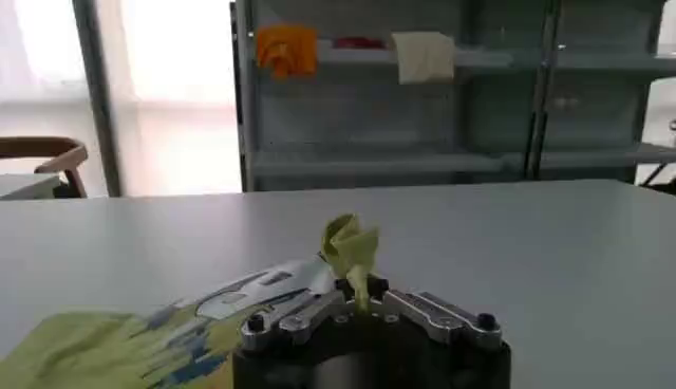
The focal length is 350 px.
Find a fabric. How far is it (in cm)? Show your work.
Location: (426, 49)
Edge pixels: (424, 32), (424, 81)
Size in the image = 81 - 32 = 49 px
Actual size ~ 15.4 cm
Depth = focal length * actual size / size in the image = 350 * 15.4 / 49 = 110.0 cm
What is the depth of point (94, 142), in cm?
159.9
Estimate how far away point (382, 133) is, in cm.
154.8
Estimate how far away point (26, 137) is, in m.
1.467
